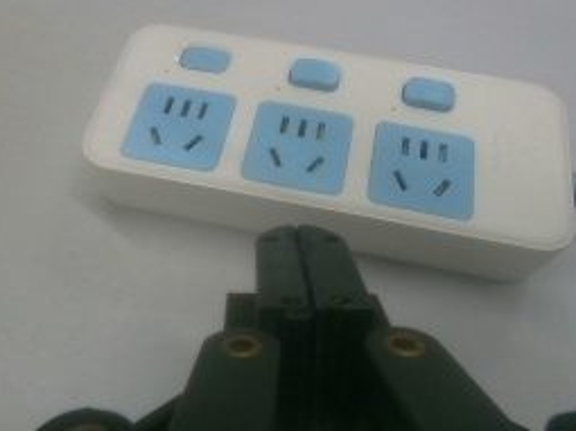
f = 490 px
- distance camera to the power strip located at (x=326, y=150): 170 mm.
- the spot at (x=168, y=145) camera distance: 167 mm.
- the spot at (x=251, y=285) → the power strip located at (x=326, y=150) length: 55 mm.
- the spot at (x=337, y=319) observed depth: 80 mm.
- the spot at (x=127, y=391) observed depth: 156 mm.
